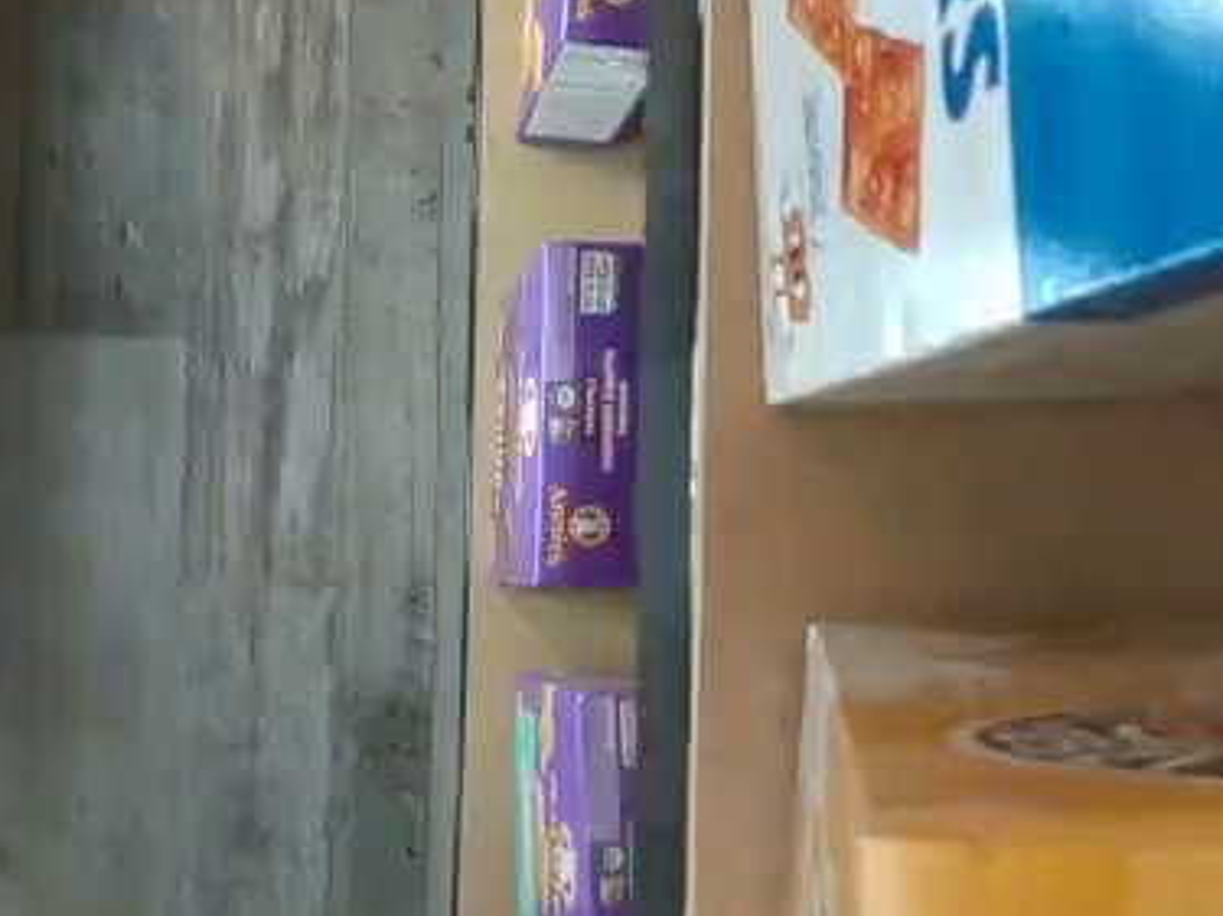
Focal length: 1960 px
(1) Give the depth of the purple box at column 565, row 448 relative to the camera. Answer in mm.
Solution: 774
